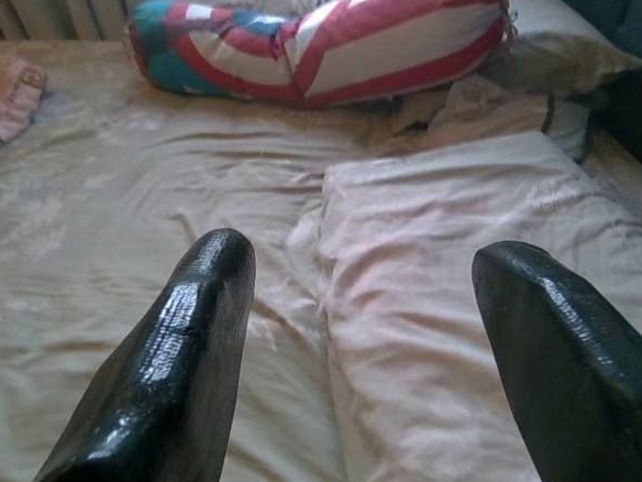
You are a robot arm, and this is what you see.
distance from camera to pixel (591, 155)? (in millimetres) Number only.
816

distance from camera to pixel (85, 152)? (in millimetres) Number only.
876

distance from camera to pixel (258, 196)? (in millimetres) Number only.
744

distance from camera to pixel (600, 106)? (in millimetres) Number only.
865

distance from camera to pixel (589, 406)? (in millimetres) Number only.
61

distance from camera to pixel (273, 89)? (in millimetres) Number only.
962

